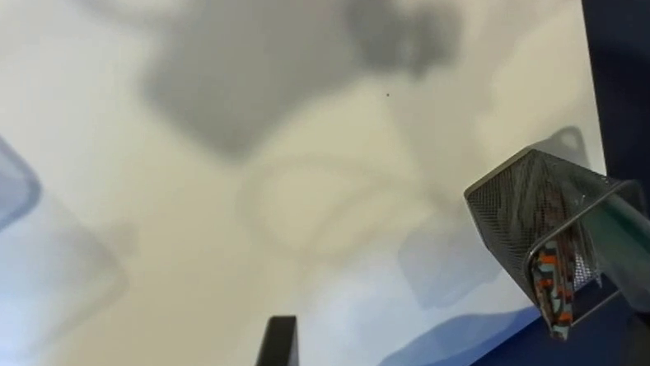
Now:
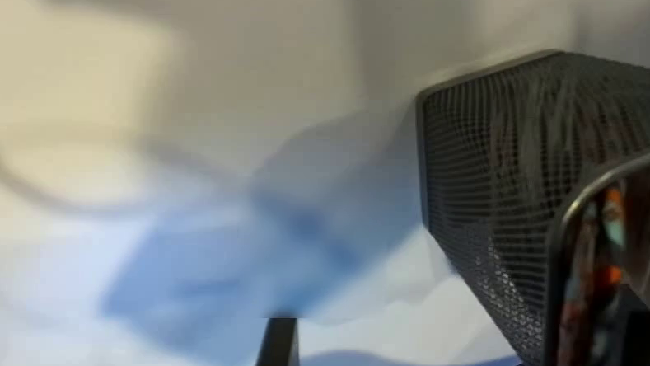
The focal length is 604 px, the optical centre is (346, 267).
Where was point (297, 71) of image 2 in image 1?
[409, 204]
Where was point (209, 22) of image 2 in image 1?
[371, 201]
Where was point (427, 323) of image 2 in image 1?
[502, 289]
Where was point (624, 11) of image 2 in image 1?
[566, 112]
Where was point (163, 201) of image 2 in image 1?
[364, 273]
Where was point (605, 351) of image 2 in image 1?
[561, 304]
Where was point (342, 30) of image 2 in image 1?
[425, 181]
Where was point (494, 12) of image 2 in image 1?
[494, 144]
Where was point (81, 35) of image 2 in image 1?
[326, 225]
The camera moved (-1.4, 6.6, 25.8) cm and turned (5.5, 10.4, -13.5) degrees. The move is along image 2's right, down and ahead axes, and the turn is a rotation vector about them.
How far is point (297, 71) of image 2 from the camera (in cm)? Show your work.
In image 1: (409, 204)
Lens distortion: small
Without the rotation = (409, 204) rotated by (-5.5, -10.4, 13.5) degrees = (306, 265)
Parallax in y = 265 - 71 = 194 px
Pixels from centre = 265 - 267 = -2 px
Depth = (focal length * move down - pixels from centre * move ahead) / parallax = (604 * 6.6 - (-2) * 25.8) / 194 = (3986.4 - (-51.6)) / 194 = 4038 / 194 = 20.8 cm
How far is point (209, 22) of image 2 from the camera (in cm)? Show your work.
In image 1: (371, 201)
Lens distortion: small
Without the rotation = (371, 201) rotated by (-5.5, -10.4, 13.5) degrees = (270, 253)
Parallax in y = 253 - 22 = 231 px
Pixels from centre = 253 - 267 = -14 px
Depth = (focal length * move down - pixels from centre * move ahead) / parallax = (604 * 6.6 - (-14) * 25.8) / 231 = (3986.4 - (-361.2)) / 231 = 4347.6 / 231 = 18.8 cm
